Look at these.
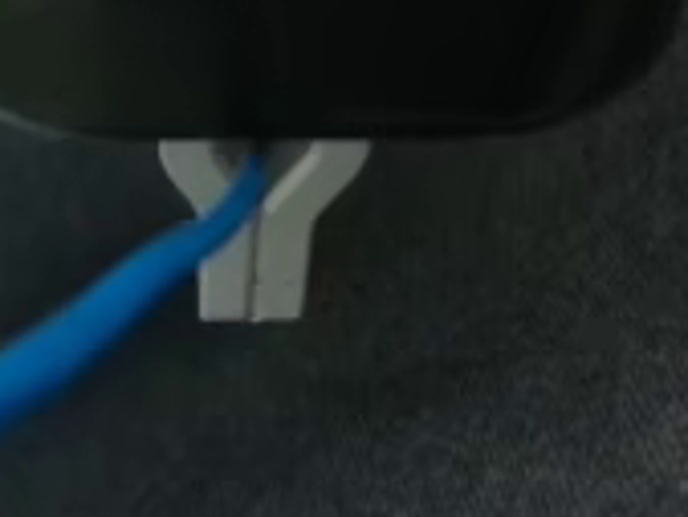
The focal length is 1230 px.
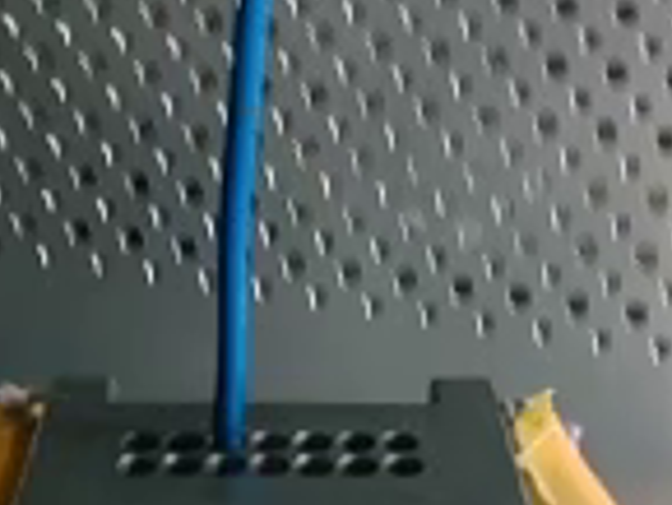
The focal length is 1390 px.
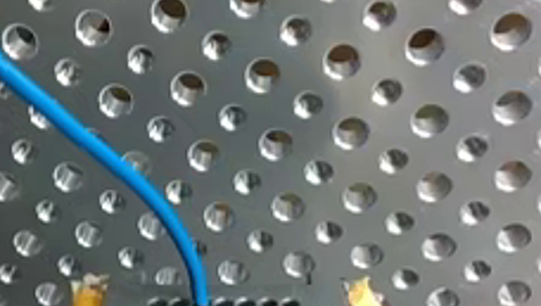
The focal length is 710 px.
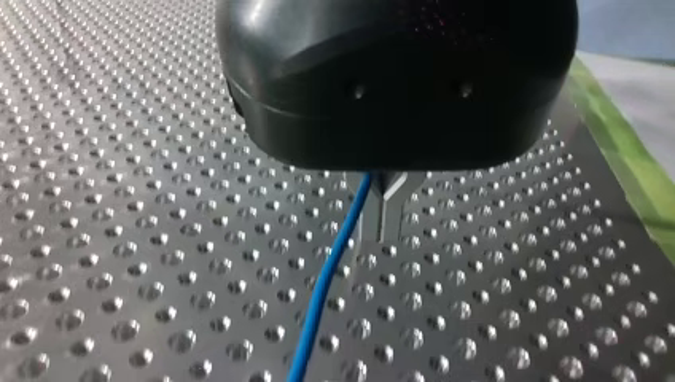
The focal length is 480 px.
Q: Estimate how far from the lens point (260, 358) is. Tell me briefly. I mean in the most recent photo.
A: Approximately 0.165 m.
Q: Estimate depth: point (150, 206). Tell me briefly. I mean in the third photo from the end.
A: Close to 0.499 m.
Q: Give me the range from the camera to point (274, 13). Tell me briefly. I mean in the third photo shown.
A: That's 0.179 m.
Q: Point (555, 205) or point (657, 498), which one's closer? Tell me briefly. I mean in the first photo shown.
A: Looks like point (657, 498).
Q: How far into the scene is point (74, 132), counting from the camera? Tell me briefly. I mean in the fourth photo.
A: About 0.275 m from the camera.
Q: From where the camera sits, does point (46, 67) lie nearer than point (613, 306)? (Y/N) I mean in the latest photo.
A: N
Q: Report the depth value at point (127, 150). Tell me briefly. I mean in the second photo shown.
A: Looks like 0.497 m.
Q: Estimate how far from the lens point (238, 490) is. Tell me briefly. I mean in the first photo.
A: Estimated at 0.599 m.
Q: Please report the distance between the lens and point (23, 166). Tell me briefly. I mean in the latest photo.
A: Point (23, 166) sits about 0.241 m away.
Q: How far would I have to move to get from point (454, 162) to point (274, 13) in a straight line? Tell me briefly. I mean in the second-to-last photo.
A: About 0.064 m, straight-line.
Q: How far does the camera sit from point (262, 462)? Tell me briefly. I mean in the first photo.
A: Looks like 0.605 m.
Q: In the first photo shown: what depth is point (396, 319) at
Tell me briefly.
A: Somewhere near 0.617 m.
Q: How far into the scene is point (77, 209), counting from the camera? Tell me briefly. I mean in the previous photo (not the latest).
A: Roughly 0.206 m.
